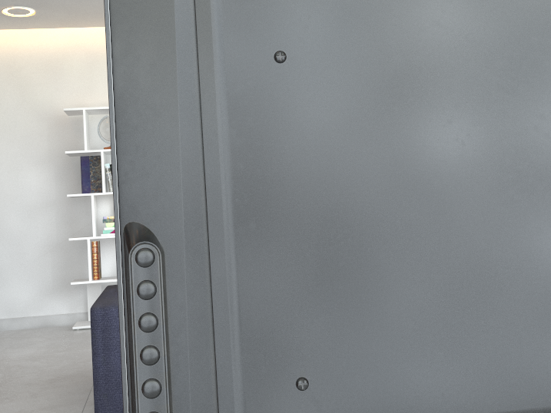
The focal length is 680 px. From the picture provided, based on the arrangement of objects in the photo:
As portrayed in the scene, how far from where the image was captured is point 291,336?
444 mm

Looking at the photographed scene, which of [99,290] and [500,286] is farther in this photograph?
[99,290]

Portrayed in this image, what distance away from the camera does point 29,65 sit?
227 inches

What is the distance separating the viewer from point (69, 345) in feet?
15.9

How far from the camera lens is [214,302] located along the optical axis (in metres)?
0.44

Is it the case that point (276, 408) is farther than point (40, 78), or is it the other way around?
point (40, 78)

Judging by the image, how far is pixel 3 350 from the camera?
15.7 ft

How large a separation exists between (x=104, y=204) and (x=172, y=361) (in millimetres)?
5596

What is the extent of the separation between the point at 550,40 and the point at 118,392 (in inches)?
109

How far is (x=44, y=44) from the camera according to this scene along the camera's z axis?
578 centimetres

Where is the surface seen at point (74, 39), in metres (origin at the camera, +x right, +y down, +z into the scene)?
(-1.78, -1.47, 5.83)

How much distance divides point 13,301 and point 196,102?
576 centimetres

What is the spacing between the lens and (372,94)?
1.50 ft

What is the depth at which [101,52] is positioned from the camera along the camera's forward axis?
587cm

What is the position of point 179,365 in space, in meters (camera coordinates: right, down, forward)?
(-0.06, 0.10, 0.45)

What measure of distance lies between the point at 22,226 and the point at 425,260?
5742mm

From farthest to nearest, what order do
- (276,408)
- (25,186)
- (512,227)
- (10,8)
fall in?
(25,186) > (10,8) > (512,227) > (276,408)

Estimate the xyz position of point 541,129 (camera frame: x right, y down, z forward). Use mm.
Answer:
(184, -54, 477)

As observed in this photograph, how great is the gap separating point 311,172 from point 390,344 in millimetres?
124

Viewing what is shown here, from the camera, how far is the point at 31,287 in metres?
5.74

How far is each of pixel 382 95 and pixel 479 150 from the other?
77mm

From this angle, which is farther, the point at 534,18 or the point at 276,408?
the point at 534,18

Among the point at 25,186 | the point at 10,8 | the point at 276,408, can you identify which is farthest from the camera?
the point at 25,186
